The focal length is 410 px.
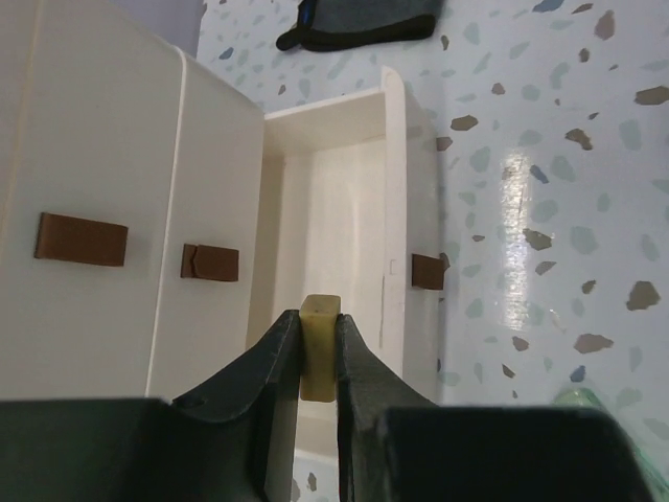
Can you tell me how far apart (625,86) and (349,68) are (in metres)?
0.218

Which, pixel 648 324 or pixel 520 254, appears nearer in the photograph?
pixel 648 324

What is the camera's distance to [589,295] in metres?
0.259

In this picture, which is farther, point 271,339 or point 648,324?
point 648,324

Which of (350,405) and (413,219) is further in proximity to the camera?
(413,219)

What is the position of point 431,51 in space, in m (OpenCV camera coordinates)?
(0.075, -0.168, 0.337)

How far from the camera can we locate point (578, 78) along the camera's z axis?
280 mm

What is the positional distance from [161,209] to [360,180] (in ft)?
0.556

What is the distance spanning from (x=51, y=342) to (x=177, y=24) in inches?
17.98

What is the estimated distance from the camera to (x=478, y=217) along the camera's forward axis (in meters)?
0.299

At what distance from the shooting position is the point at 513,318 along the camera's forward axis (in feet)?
0.911

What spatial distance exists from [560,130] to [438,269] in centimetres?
13.1

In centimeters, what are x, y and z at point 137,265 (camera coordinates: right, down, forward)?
(-10.7, 0.6, 21.3)

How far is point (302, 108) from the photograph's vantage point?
29.6 centimetres

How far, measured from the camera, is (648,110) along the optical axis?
10.14 inches

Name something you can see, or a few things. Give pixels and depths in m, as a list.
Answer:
- yellowish block (319, 366): 0.131 m

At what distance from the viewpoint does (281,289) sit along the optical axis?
1.187ft

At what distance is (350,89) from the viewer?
370 mm
